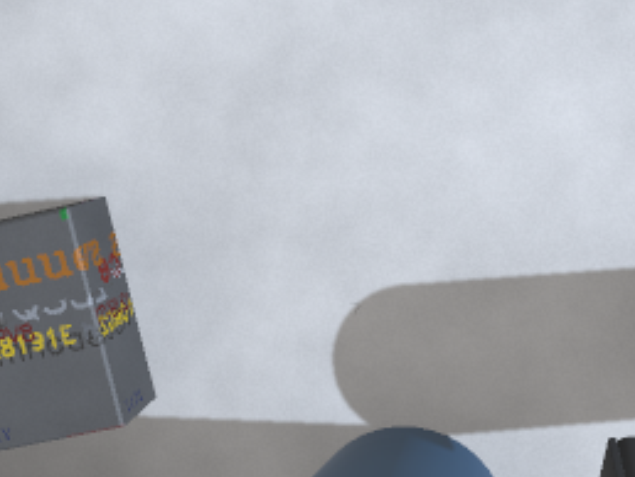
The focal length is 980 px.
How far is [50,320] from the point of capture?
0.883ft

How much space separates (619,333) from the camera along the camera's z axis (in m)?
0.27

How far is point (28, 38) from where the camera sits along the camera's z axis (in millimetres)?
284

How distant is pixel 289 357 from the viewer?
285 mm

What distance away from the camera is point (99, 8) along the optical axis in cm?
27.9

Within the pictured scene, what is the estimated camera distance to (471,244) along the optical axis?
270 mm

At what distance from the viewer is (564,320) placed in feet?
0.88

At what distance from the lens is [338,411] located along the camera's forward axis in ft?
0.94

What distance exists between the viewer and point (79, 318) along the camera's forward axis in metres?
0.27
